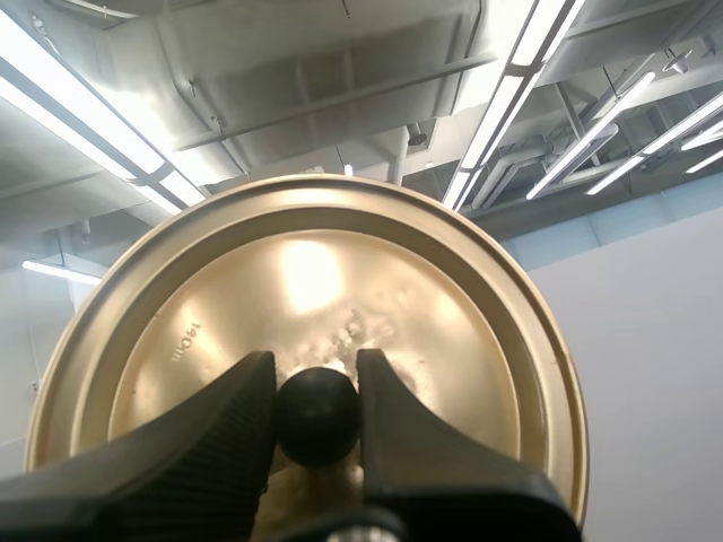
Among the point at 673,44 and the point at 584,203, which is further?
the point at 584,203

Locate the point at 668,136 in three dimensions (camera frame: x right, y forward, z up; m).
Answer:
(2.865, 4.170, 1.282)

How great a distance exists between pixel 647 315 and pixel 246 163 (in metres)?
2.46

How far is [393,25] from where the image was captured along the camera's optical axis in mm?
1836

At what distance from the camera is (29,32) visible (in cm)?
122.1

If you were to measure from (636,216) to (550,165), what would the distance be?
147.7cm

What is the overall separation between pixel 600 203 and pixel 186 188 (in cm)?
459.8

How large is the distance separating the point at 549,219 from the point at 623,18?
3155mm

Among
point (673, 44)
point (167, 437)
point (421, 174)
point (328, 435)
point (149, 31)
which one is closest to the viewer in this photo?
point (167, 437)

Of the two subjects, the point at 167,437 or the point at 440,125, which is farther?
the point at 440,125

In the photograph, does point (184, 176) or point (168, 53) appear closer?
point (168, 53)

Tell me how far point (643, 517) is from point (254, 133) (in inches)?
89.55

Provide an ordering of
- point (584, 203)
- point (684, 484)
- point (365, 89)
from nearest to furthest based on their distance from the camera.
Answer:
point (684, 484)
point (365, 89)
point (584, 203)

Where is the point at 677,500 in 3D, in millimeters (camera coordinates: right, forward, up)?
(350, 495, -263)

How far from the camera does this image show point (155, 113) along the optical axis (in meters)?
1.95

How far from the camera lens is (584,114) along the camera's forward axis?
3.82m

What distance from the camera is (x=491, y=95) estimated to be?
94.21 inches

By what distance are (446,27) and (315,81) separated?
63.4 cm

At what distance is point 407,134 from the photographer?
313.7cm

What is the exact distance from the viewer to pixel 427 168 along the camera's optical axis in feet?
14.11

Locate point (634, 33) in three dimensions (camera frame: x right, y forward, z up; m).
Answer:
(1.434, 2.354, 1.281)

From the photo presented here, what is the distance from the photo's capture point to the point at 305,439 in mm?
116

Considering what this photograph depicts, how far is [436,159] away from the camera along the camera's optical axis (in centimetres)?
394.2
